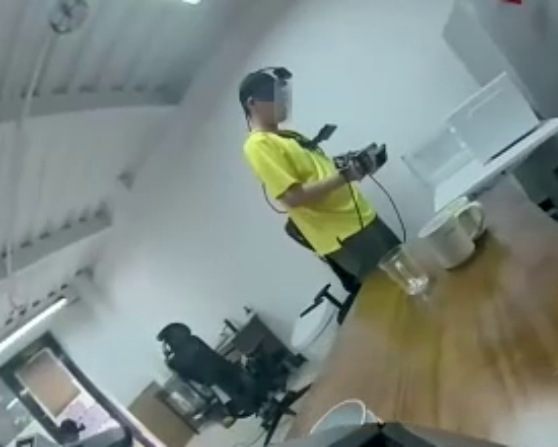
The mugs at pixel 453,232 and the point at 114,370 are 5.22 m apart.
The image puts the mugs at pixel 453,232 at a depth of 0.54 m.
The camera sees the point at 276,263 at a depth of 2.90 m.
Relative to the camera, the point at 114,370 sits at a depth of 4.33 m.
The image puts the point at 195,92 at a depth of 2.83 m.
The Euclidean distance from the point at 195,92 to the point at 477,80 measures 2.32 m.
